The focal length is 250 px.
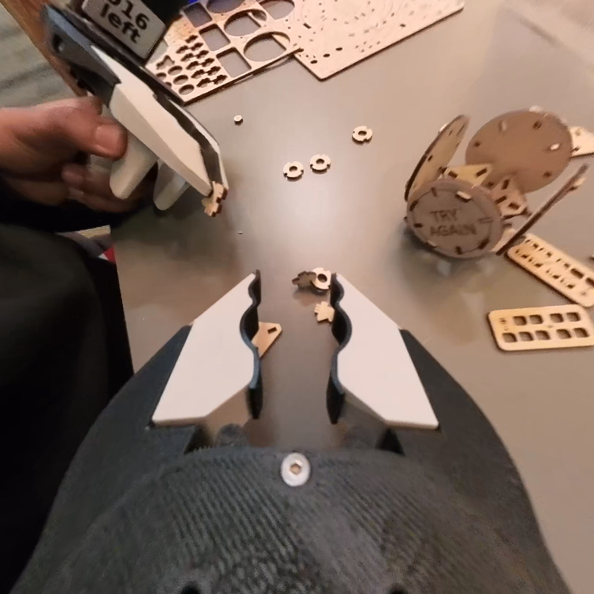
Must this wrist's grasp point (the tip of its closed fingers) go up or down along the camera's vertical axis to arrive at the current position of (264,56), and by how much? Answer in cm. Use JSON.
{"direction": "up", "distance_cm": 25.4}

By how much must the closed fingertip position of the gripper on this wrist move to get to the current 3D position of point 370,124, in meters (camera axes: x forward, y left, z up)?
(0.075, -0.067, 0.143)

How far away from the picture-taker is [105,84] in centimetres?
12.3

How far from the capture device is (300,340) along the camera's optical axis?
0.166m

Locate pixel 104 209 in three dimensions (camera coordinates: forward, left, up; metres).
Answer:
(0.192, 0.148, 0.067)

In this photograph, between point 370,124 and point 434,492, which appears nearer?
point 434,492

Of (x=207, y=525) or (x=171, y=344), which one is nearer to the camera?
(x=207, y=525)

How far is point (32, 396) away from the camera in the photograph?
0.129 m

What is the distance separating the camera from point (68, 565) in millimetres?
39

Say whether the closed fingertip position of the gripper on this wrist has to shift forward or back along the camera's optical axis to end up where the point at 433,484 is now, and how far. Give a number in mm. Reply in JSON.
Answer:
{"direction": "back", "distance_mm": 105}

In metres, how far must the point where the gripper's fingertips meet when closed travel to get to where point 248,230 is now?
0.074

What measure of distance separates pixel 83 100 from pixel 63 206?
0.086 metres

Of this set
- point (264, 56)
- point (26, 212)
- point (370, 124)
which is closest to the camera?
point (26, 212)

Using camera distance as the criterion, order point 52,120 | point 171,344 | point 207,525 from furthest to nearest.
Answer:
point 52,120 → point 171,344 → point 207,525

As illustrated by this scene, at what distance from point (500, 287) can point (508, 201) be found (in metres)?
0.054

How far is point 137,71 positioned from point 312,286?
6.99 inches

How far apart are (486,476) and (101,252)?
0.315 metres

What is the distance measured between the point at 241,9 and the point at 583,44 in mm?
360

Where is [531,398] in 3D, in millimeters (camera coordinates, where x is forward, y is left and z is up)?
(140, -132, -57)

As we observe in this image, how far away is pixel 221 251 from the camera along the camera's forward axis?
197 mm

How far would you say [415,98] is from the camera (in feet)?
0.763

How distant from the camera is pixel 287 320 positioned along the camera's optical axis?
0.171m

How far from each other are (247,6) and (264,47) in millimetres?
80

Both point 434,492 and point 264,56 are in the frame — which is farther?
point 264,56

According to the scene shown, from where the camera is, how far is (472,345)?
15.3 centimetres

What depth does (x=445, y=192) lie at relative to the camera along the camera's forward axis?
13.1 centimetres

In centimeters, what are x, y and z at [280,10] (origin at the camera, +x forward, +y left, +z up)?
(30.9, 2.0, 35.5)
